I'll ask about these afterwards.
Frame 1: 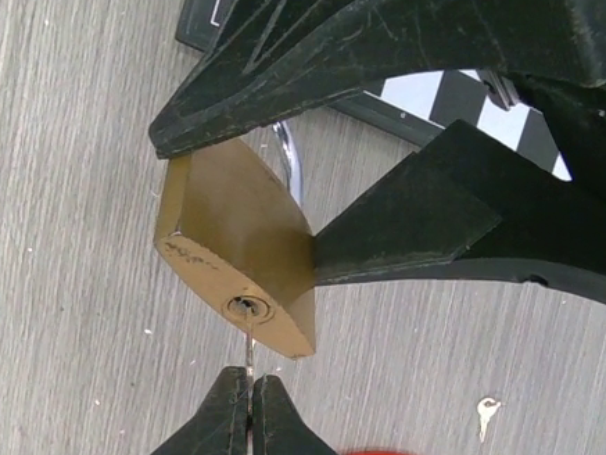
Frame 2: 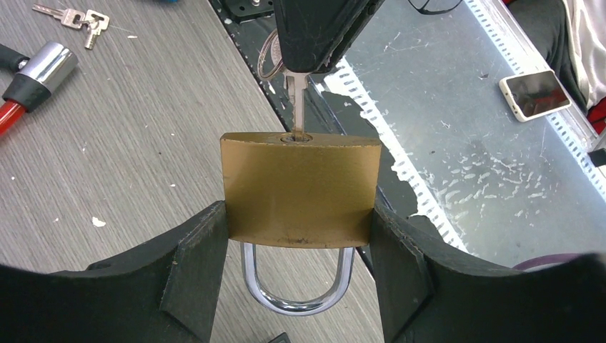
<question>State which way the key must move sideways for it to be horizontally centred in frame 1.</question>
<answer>Left.</answer>
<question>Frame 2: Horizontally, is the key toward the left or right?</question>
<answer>Left.</answer>
